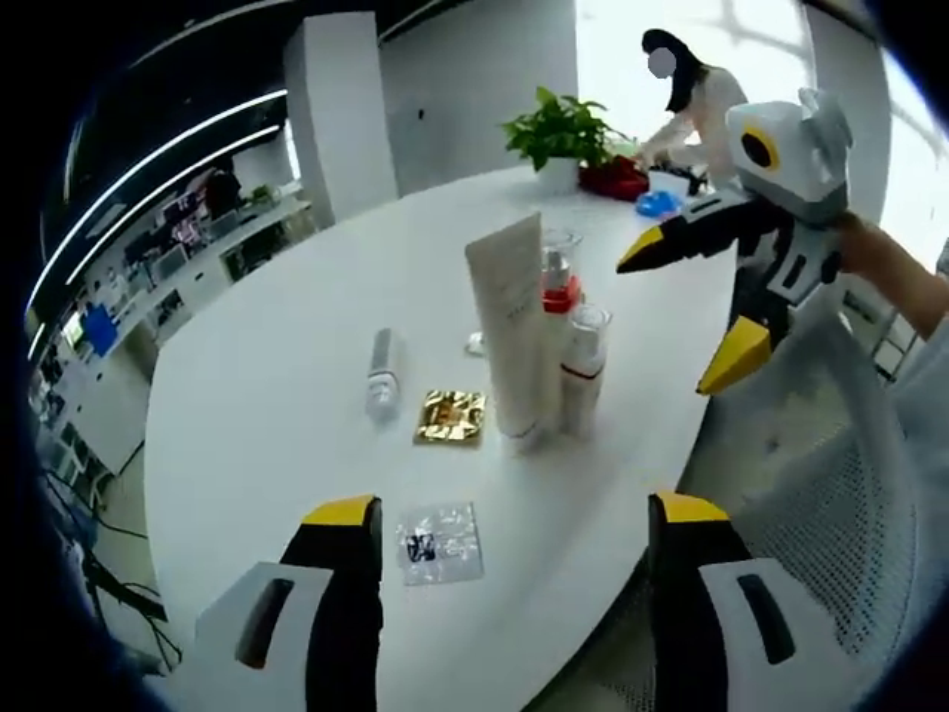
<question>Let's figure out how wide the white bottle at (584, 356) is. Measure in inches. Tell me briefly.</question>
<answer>Around 1.2 inches, I'd say.</answer>
